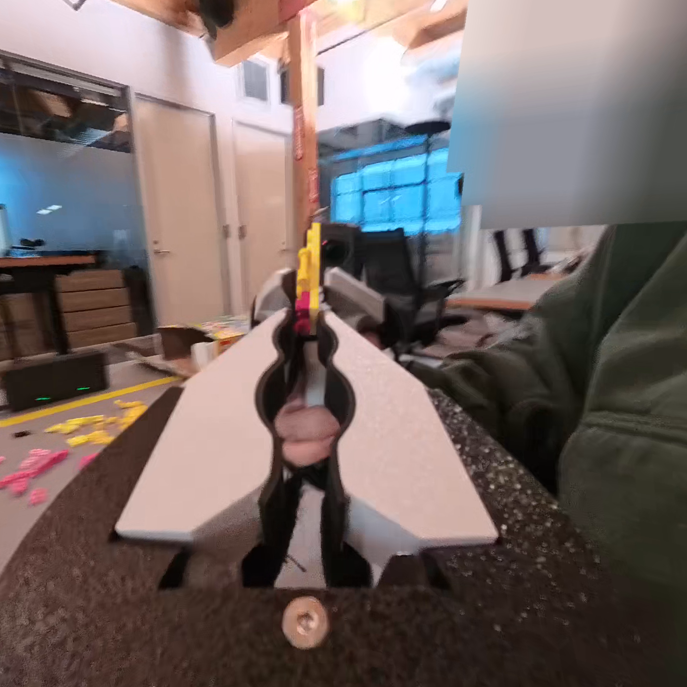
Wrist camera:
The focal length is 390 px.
* **the point at 83,202 observed depth:** 3.4 m.
* **less depth (the point at 165,59 vs the point at 624,258):** The point at 624,258.
* **proximity winner the point at 296,22 vs the point at 341,669:** The point at 341,669.
* **the point at 254,429/the point at 77,164 farther from lens:** The point at 77,164.
* **the point at 77,164 to the point at 165,59 dist:** 1.4 m.
